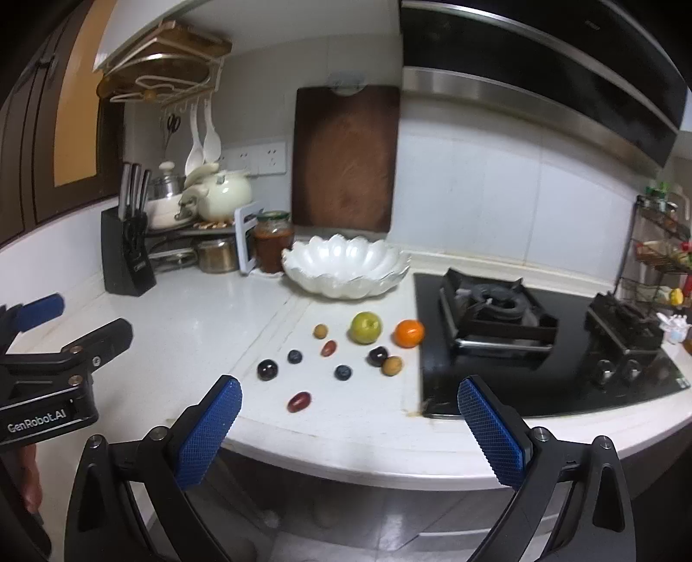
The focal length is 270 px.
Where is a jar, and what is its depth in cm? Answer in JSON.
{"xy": [272, 233], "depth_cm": 59.3}
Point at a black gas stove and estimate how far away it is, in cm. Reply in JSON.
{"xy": [551, 354], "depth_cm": 37.0}
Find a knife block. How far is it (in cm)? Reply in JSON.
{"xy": [128, 274], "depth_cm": 48.5}
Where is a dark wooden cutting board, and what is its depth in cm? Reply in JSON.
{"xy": [344, 137], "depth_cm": 57.6}
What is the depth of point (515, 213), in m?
0.599
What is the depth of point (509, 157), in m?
0.534
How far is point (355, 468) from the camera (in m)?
0.227
